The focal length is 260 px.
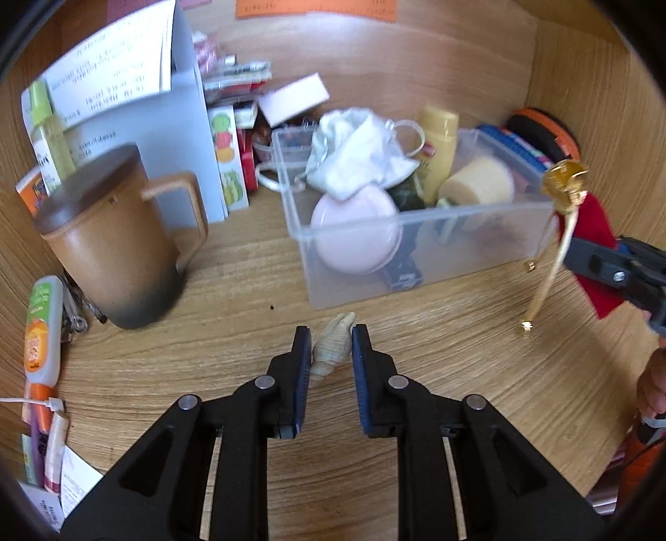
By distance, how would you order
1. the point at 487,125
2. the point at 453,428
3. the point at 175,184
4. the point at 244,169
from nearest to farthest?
the point at 453,428 < the point at 175,184 < the point at 244,169 < the point at 487,125

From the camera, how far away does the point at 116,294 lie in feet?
0.398

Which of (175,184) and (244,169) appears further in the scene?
(244,169)

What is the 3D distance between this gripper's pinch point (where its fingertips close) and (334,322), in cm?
0.9

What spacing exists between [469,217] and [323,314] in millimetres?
115

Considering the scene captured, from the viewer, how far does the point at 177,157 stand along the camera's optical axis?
0.184m

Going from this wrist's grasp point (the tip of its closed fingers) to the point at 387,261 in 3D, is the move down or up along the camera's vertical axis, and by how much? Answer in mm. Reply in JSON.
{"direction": "up", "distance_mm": 40}

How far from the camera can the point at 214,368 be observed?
141 millimetres

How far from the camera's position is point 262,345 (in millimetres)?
155

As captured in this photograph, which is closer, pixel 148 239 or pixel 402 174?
pixel 148 239

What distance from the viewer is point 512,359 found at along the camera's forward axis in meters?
0.145

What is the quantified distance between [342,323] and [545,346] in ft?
0.576

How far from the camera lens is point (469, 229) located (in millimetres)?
150

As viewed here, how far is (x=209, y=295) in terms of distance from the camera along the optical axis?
17.9cm

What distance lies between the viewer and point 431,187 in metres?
0.242

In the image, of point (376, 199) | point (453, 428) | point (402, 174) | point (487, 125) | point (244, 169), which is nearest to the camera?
point (453, 428)

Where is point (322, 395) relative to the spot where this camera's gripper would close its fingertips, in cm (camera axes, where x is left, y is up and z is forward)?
(0.6, -3.8, 0.4)

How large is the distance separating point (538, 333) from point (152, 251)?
0.293 m

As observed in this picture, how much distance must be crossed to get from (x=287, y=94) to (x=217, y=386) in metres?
0.271

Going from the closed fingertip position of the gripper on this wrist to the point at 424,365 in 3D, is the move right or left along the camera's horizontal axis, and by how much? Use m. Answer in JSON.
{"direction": "right", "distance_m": 0.059}

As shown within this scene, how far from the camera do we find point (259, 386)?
7.5 cm

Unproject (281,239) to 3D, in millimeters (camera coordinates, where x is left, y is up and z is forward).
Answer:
(45, 27, 222)

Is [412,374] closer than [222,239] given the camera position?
Yes

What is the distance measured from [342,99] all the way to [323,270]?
28.2 cm

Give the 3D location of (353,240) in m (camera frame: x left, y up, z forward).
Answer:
(-0.011, 0.015, 0.130)

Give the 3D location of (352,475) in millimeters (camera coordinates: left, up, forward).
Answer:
(-11, -109, 103)

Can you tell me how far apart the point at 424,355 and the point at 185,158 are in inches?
9.86
